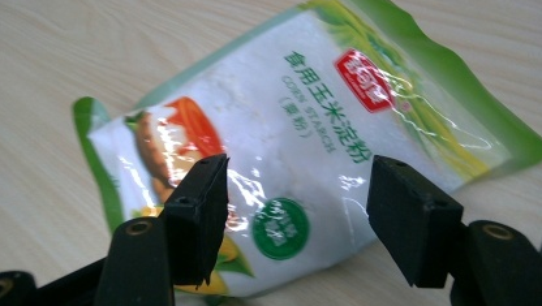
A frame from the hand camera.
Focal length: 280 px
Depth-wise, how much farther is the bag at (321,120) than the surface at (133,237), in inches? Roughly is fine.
3 inches.

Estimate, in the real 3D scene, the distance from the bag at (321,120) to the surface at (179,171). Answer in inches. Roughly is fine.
3 inches.

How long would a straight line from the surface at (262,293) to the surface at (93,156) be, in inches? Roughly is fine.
4 inches.

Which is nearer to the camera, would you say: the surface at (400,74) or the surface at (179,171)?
The surface at (179,171).

